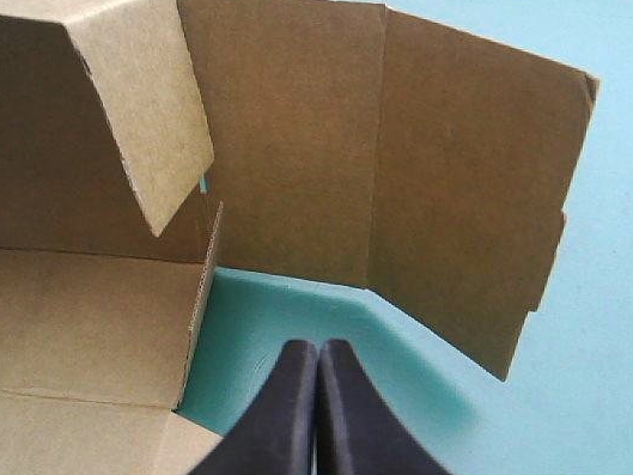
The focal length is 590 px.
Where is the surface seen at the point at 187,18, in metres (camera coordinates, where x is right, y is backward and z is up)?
(-0.055, -0.252, 0.094)

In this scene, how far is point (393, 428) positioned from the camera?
3.39 inches

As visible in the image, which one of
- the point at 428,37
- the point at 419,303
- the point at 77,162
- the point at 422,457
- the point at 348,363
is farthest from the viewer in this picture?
the point at 419,303

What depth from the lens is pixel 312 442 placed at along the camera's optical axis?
0.326 feet

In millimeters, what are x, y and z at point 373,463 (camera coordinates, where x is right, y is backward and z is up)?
(7, -77, -29)

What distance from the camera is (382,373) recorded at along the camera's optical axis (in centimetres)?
35.4

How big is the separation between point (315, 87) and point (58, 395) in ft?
0.735

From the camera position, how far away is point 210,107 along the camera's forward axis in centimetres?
28.7

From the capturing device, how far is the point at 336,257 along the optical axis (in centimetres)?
35.7

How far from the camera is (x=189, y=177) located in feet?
0.930

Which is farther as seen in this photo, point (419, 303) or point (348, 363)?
point (419, 303)

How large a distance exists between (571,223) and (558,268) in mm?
44

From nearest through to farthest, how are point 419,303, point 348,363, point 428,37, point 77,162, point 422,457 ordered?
point 422,457 < point 348,363 < point 428,37 < point 77,162 < point 419,303

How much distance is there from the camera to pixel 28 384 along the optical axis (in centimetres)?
33.9

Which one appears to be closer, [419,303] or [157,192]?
[157,192]

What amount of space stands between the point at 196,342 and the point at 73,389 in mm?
72

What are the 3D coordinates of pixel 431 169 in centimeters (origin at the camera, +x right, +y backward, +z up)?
(5.3, -27.1, 3.1)

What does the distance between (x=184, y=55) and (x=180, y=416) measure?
195mm

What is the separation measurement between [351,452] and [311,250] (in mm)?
278

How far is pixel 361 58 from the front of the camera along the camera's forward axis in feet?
0.831

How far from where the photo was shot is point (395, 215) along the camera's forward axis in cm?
30.9

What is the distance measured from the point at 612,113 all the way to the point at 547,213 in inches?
12.81
